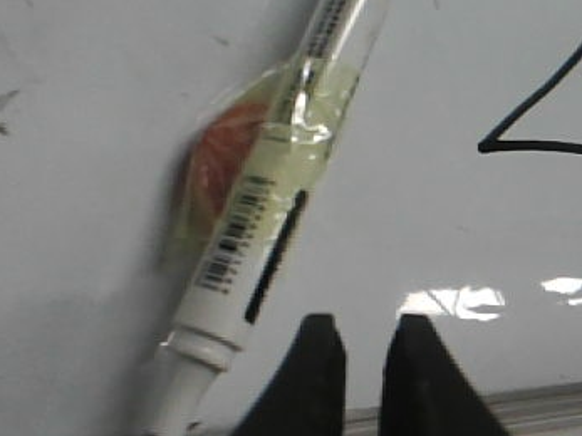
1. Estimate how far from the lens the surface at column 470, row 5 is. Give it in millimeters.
226 mm.
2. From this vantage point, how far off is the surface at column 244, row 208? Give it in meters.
0.165 m.
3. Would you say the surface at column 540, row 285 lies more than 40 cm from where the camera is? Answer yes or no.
No.
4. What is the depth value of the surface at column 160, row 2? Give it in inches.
7.2 in.
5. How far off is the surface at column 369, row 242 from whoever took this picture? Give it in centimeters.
20.5 cm.
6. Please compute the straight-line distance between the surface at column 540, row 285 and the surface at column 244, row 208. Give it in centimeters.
10.5 cm.
